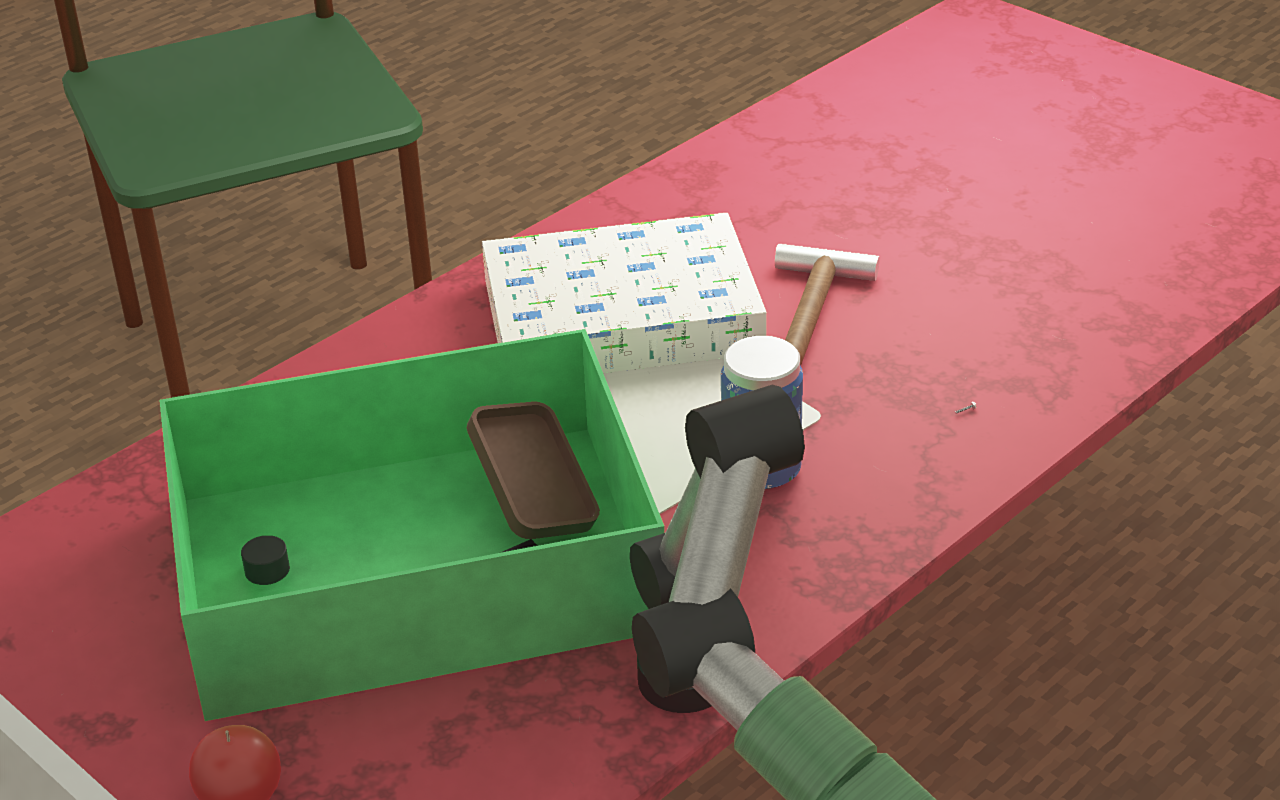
Tell me how far into the scene the box at pixel (629, 290) sits, measured from the camera. Answer in feet. Answer: 6.9
For the cylinder at pixel (265, 560) and the hammer at pixel (819, 283), which is farther from the camera? Answer: hammer
How far back from the lens is the spot at pixel (357, 384), in feet? Answer: 6.3
How much distance lies between the box at pixel (629, 290) and the cylinder at pixel (265, 560), point to point, in feet? Answer: 1.7
Quick one: how much further out is the spot at pixel (798, 250) than the tray at pixel (532, 470), in feet? Answer: 1.0
I need to know which is nearer the camera, the spot at pixel (426, 492) or the spot at pixel (297, 638). Answer: spot at pixel (297, 638)
Distance from camera: which is greater, the spot at pixel (432, 178) or the spot at pixel (443, 502)? Answer: spot at pixel (432, 178)
Distance of the spot at pixel (1004, 438) from the lens, in feet? Answer: 6.5
